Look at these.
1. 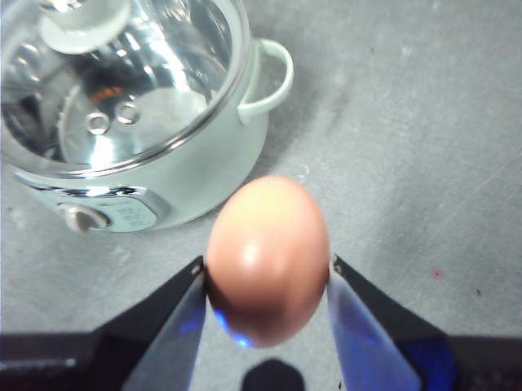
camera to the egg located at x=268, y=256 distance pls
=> 10.5 cm
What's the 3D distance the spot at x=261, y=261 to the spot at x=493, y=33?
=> 48.7 cm
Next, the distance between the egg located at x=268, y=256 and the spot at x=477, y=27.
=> 48.6 cm
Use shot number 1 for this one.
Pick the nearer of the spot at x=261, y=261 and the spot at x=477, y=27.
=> the spot at x=261, y=261
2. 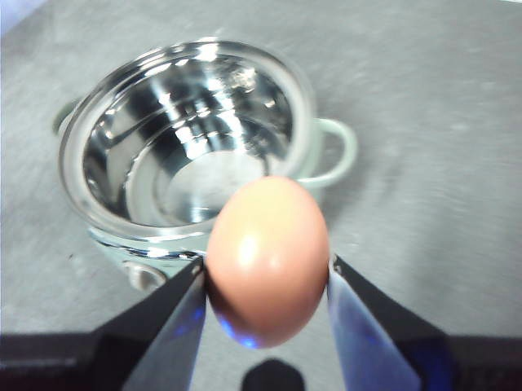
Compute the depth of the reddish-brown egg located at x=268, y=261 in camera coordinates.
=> 10.5 cm
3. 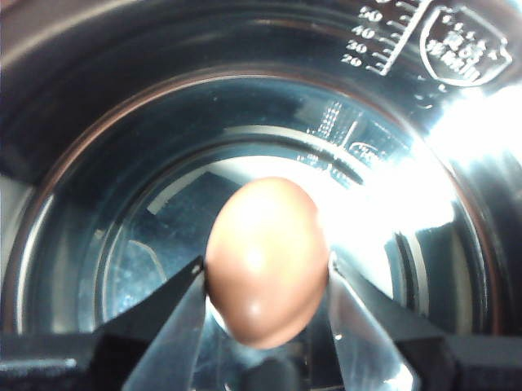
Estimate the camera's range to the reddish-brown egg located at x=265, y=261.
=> 10.7 cm
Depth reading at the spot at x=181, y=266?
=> 17.7 cm
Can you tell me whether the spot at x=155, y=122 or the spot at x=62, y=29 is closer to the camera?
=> the spot at x=62, y=29
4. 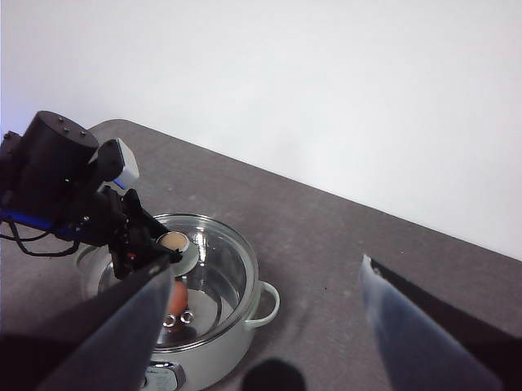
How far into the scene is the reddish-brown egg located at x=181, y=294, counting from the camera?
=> 52.4 cm
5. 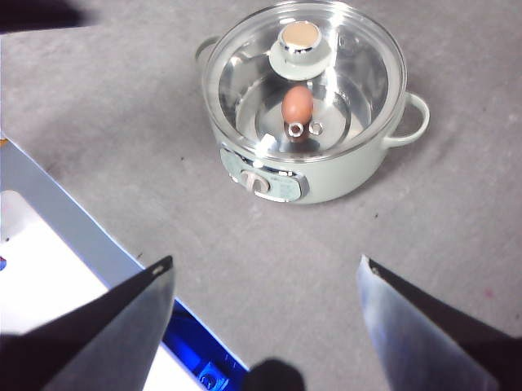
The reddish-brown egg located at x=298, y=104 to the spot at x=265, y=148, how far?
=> 8.2 cm
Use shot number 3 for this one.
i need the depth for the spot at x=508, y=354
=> 5.6 cm
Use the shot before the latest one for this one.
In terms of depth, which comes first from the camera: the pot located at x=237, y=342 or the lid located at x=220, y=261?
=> the pot
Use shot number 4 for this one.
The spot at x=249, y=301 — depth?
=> 49.8 cm
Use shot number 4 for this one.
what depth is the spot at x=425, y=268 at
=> 75.4 cm
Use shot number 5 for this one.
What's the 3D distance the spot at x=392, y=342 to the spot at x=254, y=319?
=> 37.8 cm
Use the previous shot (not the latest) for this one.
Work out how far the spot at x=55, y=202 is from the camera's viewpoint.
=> 35.5 cm
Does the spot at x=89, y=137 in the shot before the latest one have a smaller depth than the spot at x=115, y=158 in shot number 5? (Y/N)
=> Y
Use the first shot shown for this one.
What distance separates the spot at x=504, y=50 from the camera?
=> 43.3 cm
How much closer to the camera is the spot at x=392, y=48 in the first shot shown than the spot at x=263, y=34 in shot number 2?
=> 16.2 cm
